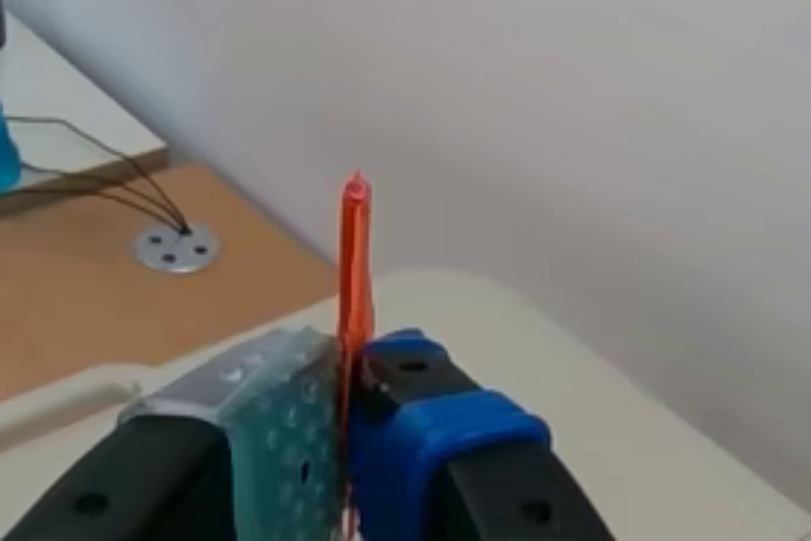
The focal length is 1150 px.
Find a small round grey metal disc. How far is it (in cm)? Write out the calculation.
Location: (165, 252)
Opposite edges: (133, 246), (217, 251)
Size in the image = sqrt((217 - 133)**2 + (251 - 246)**2) = 84 px
Actual size ~ 7.6 cm
Depth = focal length * actual size / size in the image = 1150 * 7.6 / 84 = 104.0 cm
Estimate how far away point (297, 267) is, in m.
1.045
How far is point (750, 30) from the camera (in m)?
0.655
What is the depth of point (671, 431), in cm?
60.7
